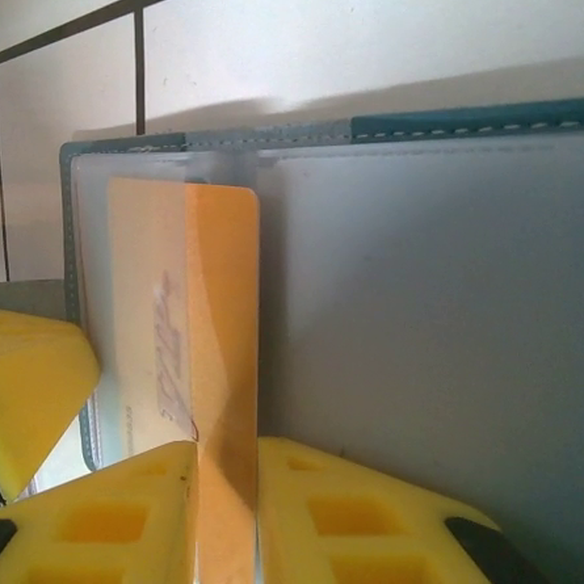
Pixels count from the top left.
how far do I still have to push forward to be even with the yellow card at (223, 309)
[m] 0.008m.
